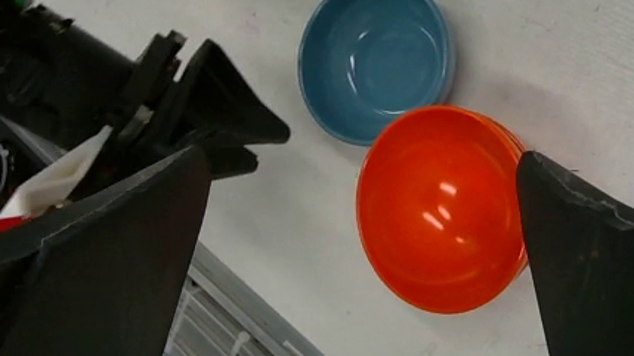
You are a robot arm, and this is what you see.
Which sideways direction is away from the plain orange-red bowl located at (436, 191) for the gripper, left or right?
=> Left.
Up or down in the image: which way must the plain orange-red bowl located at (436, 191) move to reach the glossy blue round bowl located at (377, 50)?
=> Up.
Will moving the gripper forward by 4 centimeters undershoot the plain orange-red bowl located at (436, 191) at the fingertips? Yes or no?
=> Yes.
